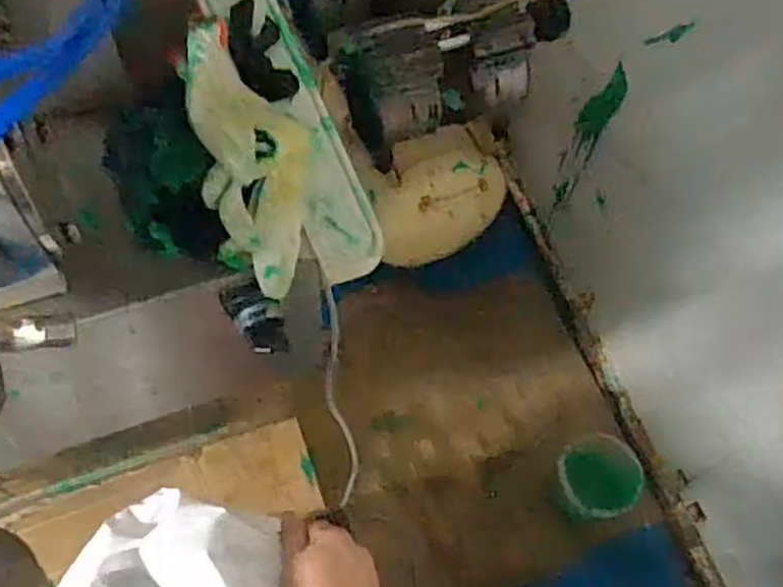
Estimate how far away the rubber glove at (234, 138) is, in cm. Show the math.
Edge pixels: (223, 19), (277, 301)
True size: about 14.7 cm
Size in pixels = sqrt((277 - 223)^2 + (301 - 19)^2) = 287 px
Focal length: about 720 px
Distance = focal length * true size / size in pixels = 720 * 14.7 / 287 = 36.9 cm
